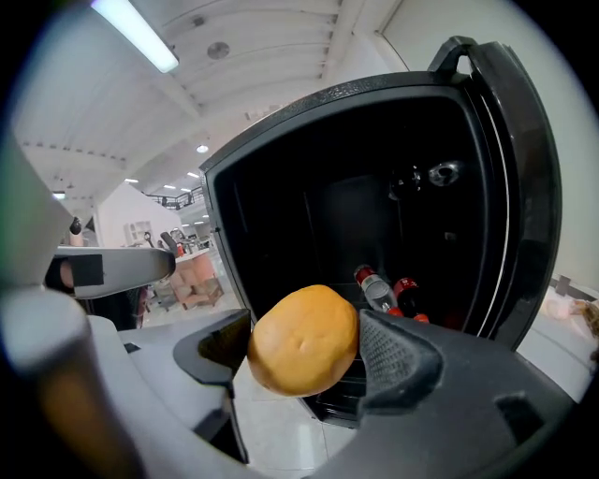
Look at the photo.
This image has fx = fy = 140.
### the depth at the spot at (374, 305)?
Somewhere near 29.2 cm.

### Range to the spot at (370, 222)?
Estimated at 40.4 cm.

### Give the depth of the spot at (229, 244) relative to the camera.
Depth: 21.2 cm.

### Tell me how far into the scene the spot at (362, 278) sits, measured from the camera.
It's about 36.6 cm away.

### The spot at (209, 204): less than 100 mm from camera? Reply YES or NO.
NO

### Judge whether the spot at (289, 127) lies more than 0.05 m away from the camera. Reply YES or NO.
YES

